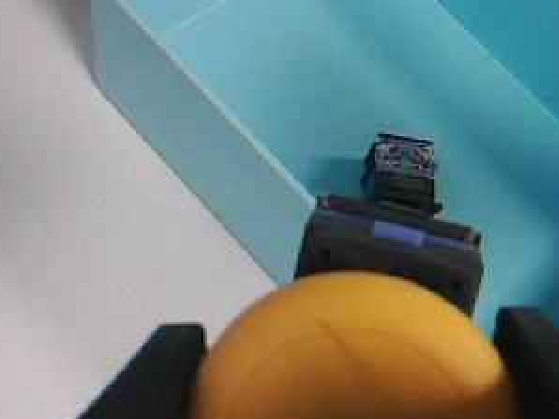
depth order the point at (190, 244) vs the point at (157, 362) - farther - the point at (190, 244)
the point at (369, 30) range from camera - 56.8 centimetres
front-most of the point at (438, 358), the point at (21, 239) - the point at (438, 358)
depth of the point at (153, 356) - 10.7 centimetres
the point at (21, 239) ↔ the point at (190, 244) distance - 8.2 centimetres
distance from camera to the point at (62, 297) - 46.3 centimetres
